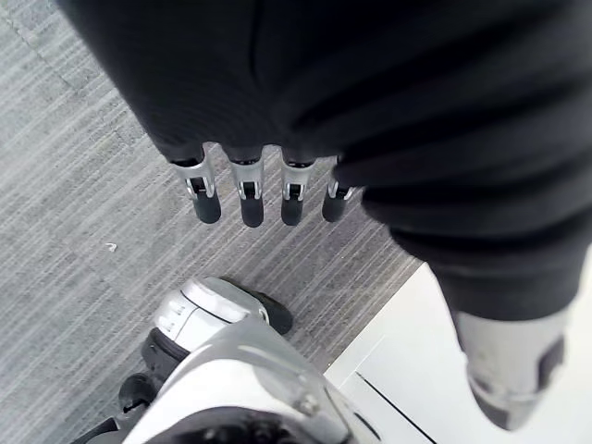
What distance separates pixel (244, 371) from the grey floor @ (75, 203)? [m]
0.596
What is the distance between the camera and the grey floor @ (75, 203)? [m]
0.555
For pixel (238, 199) and pixel (166, 71), how much farther from the camera is the first? [m]
0.544
